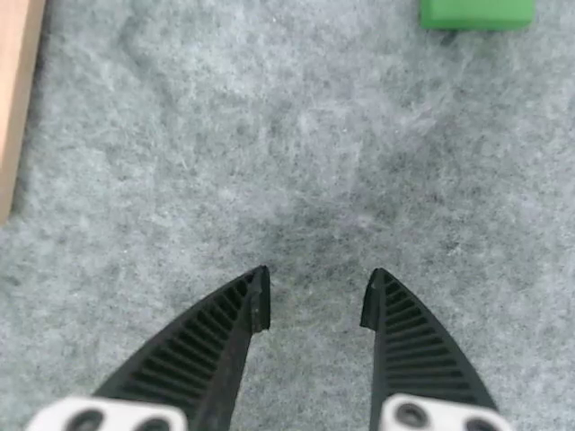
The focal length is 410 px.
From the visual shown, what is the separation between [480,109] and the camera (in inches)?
5.77

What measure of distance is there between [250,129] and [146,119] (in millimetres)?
34

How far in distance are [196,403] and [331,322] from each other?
0.07 metres

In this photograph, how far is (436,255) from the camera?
149 mm

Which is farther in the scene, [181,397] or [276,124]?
[276,124]

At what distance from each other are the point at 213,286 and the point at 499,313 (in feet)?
0.35

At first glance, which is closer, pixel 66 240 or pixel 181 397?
pixel 181 397

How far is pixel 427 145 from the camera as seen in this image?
0.478ft

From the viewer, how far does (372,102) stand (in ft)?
0.47

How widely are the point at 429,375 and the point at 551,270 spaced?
0.307 ft

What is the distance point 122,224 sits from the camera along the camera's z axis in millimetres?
137

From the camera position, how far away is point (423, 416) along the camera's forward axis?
76mm

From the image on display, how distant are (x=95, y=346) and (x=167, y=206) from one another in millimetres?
53

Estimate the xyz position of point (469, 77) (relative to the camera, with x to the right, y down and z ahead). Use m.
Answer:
(0.066, -0.047, 0.145)

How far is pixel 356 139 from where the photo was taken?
0.14 m

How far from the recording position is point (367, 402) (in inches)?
5.83

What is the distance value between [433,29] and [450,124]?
3.3 cm

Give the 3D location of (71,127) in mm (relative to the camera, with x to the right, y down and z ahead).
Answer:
(-69, -27, 134)

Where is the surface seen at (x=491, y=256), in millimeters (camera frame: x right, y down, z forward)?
(77, 17, 150)

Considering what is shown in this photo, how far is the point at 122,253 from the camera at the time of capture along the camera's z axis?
0.14 m
